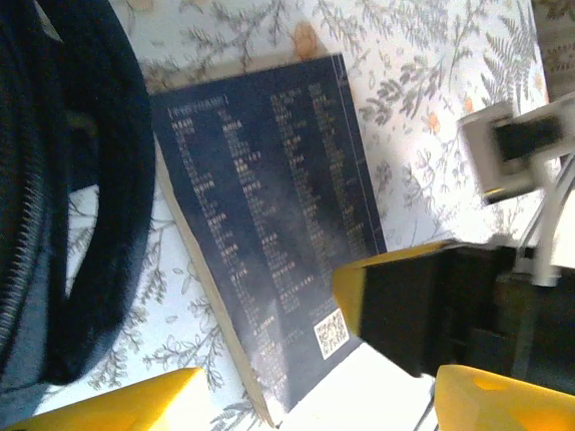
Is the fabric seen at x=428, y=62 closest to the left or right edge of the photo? right
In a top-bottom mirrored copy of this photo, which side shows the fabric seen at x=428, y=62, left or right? right
